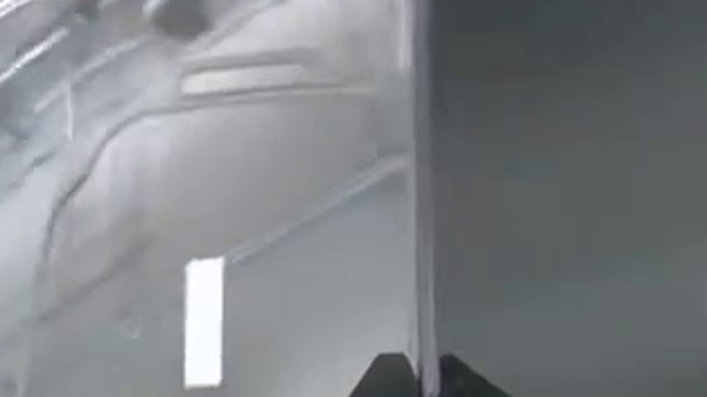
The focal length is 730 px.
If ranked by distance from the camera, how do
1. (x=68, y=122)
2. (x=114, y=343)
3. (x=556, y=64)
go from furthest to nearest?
(x=556, y=64), (x=68, y=122), (x=114, y=343)

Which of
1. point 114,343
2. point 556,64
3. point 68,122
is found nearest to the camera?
point 114,343

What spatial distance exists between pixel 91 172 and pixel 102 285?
4.1 centimetres

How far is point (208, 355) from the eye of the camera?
0.24m

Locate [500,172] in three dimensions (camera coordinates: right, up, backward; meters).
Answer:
(0.055, 0.009, -0.276)

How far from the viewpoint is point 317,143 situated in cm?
26.7

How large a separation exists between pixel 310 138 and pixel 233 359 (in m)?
0.08

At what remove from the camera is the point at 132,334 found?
0.24 metres

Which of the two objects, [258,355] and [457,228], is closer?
[258,355]

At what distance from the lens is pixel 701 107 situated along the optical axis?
0.989 feet

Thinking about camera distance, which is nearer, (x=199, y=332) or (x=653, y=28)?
(x=199, y=332)

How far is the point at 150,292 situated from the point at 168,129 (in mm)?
60

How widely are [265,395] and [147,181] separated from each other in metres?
0.09

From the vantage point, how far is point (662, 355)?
0.863 ft

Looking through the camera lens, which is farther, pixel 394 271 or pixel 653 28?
pixel 653 28

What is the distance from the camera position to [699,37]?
12.29 inches

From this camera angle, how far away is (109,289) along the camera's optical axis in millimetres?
241

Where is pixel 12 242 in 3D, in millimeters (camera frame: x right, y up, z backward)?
(-117, -15, -248)

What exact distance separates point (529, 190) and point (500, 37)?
6.4 cm

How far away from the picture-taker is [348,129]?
27.0 cm

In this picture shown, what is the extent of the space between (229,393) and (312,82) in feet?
0.38

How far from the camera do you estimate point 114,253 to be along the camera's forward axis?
246 millimetres

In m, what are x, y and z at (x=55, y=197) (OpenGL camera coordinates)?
(-0.104, 0.000, -0.253)
